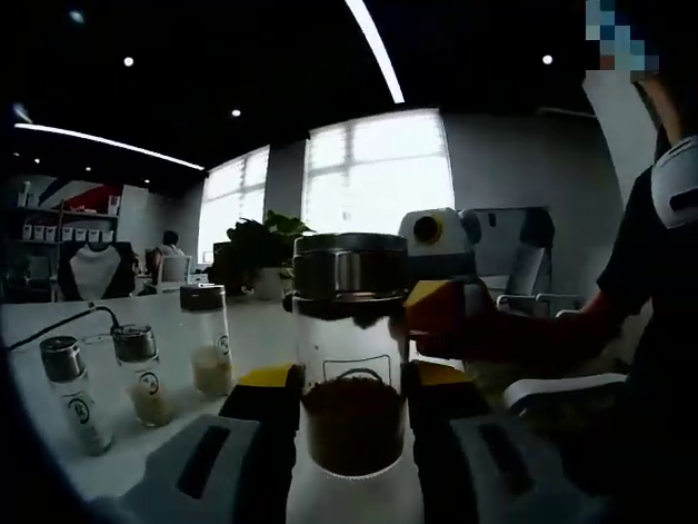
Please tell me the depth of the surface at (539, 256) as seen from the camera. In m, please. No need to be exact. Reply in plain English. The surface at (539, 256) has a depth from the camera of 1.19 m.
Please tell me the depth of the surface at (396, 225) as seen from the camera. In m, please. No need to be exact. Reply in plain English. The surface at (396, 225) has a depth from the camera of 2.36 m.
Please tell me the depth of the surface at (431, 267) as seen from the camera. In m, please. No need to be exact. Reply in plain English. The surface at (431, 267) has a depth from the camera of 0.19 m.
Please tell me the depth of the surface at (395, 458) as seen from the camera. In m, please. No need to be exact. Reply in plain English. The surface at (395, 458) has a depth from the camera of 0.09 m.
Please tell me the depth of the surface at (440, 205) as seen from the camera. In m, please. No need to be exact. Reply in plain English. The surface at (440, 205) has a depth from the camera of 2.18 m.
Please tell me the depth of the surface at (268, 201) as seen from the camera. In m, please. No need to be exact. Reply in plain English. The surface at (268, 201) has a depth from the camera of 2.90 m.
